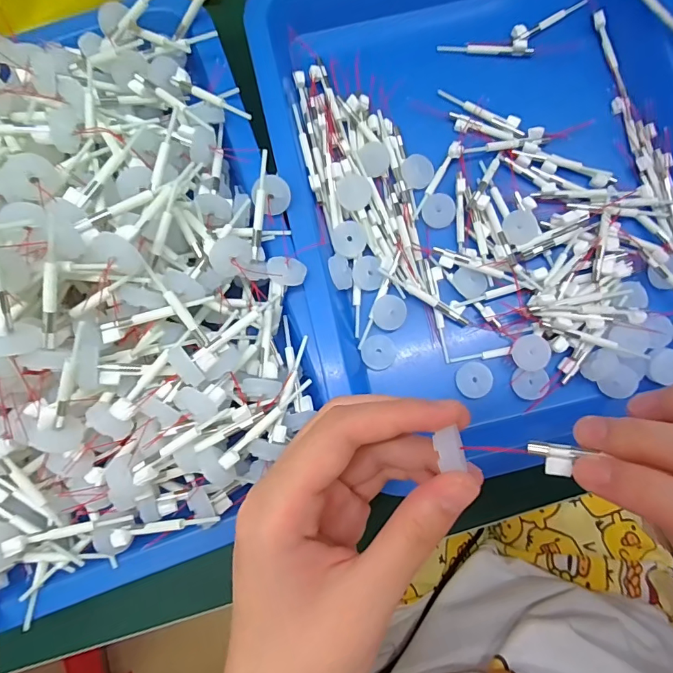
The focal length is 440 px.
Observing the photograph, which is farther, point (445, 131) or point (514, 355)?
point (445, 131)

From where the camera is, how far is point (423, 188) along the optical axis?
27.8cm

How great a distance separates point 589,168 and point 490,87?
8.5 centimetres

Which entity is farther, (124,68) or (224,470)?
(124,68)

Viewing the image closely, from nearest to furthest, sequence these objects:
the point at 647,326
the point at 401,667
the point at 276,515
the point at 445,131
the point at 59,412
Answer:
the point at 276,515 → the point at 59,412 → the point at 647,326 → the point at 445,131 → the point at 401,667

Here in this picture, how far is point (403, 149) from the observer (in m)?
0.284

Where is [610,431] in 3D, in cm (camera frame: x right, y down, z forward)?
(9.1, 3.2, 13.9)

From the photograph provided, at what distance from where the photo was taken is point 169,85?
0.264 meters

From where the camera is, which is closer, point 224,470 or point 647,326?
point 224,470

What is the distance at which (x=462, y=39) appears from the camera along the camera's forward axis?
29.5 cm

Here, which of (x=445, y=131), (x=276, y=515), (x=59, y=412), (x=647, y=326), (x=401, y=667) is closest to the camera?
(x=276, y=515)

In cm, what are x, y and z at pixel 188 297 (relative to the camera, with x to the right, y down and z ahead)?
(-7.3, -1.9, 22.7)

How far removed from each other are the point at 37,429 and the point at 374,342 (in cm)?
17.3

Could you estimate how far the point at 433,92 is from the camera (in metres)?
0.291

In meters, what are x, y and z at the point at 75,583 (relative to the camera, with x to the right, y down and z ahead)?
(-0.140, 0.134, 0.246)

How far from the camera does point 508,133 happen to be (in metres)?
0.279

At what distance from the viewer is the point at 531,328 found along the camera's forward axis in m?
0.259

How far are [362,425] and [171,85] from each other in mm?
235

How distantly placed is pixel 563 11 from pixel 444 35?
0.081 metres

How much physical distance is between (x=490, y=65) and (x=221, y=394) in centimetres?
27.6

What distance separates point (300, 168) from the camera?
26.2cm

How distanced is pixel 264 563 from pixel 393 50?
0.312 m

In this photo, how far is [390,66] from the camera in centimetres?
29.3
